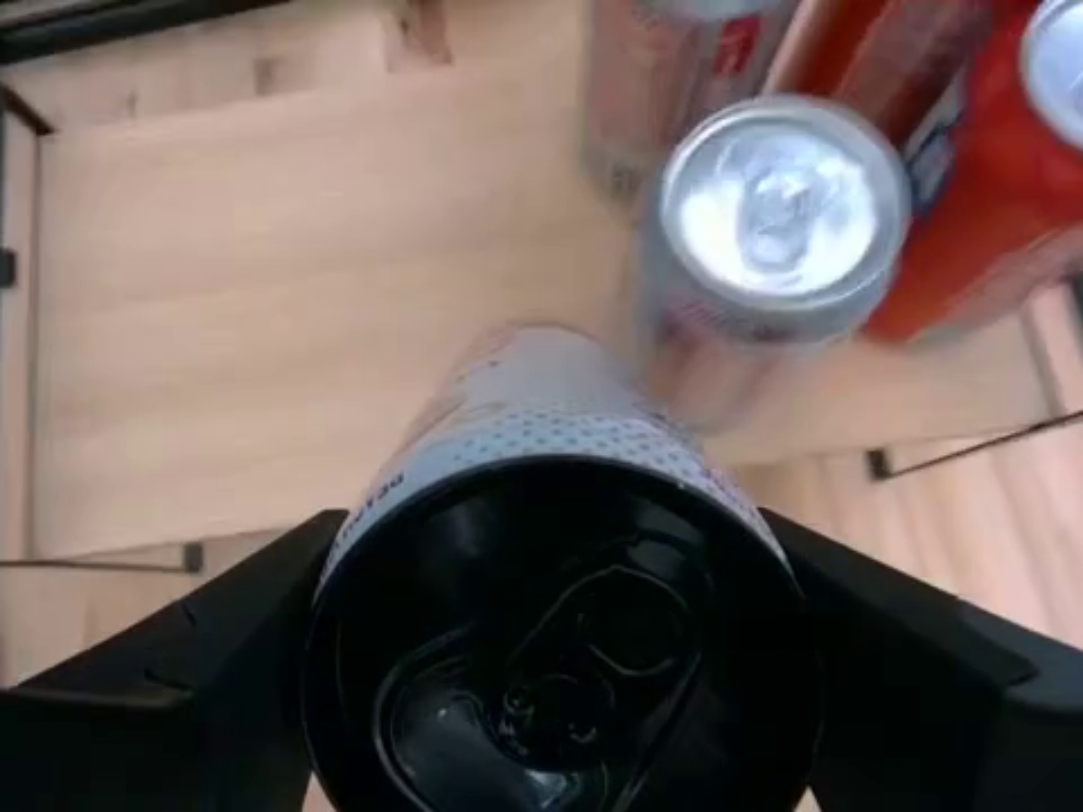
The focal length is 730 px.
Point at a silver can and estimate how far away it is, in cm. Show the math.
Pixel: (775, 217)
Endpoints: (678, 147), (825, 344)
Span in the image = √((825 − 678)² + (344 − 147)²) = 246 px
Physical span ≈ 6.1 cm
Depth = focal length × physical span / span in the image = 730 × 6.1 / 246 = 18.1 cm
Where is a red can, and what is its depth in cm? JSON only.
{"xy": [1057, 149], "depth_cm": 17.7}
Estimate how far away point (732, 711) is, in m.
0.083
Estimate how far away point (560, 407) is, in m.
0.093
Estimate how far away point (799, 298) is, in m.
0.171
